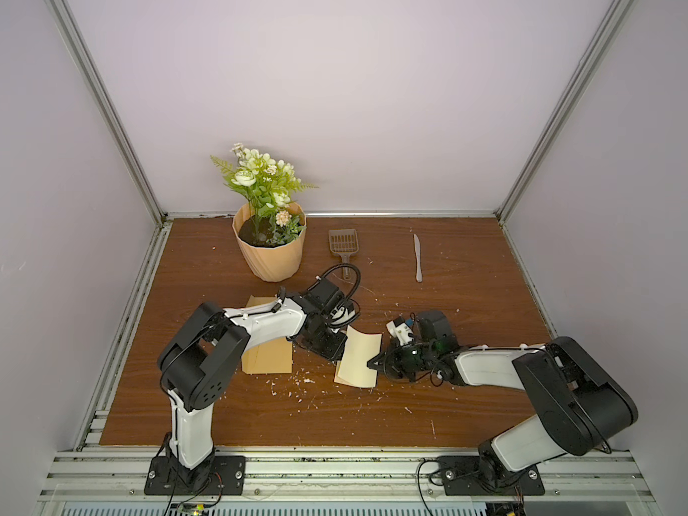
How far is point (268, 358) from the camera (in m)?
0.91
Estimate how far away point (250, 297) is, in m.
1.01
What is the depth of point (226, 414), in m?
0.85
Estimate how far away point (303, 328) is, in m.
0.69
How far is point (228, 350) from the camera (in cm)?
49.5
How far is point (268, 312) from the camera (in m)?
0.61
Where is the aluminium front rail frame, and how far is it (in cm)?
(274, 475), 76.5 cm
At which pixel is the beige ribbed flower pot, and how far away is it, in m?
(276, 263), 0.966 m
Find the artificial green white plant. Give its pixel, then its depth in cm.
(269, 190), 87.8 cm
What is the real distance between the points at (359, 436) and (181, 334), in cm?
49.8
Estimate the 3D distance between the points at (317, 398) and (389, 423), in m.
0.17
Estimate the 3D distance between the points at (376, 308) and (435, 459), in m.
0.38
